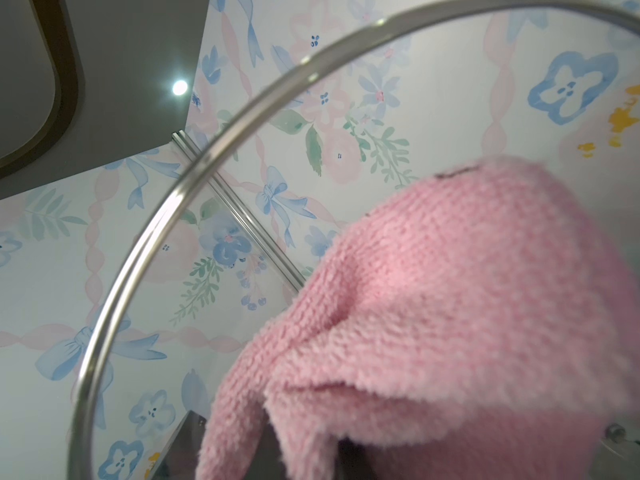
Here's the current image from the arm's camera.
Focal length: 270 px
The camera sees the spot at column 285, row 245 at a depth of 74.3 cm.
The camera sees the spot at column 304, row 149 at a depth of 54.5 cm.
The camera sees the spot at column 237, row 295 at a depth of 69.2 cm.
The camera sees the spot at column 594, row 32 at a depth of 25.6 cm.
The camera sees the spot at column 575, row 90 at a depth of 28.1 cm.
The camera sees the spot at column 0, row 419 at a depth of 41.1 cm.
